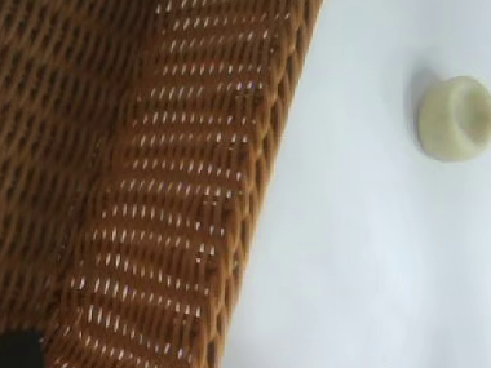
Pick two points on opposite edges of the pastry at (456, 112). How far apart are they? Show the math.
Actual size: about 5.9 cm
Edges: (456, 76), (456, 162)
Size in the image = 162 - 76 = 86 px
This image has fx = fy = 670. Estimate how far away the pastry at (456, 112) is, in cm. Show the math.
Distance from the camera = focal length * actual size / size in the image = 670 * 5.9 / 86 = 46.0 cm
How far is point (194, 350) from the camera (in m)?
0.244
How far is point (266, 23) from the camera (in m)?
0.269
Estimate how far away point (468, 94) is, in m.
0.466
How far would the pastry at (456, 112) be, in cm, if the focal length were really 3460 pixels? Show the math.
Distance from the camera = focal length * actual size / size in the image = 3460 * 5.9 / 86 = 237.4 cm
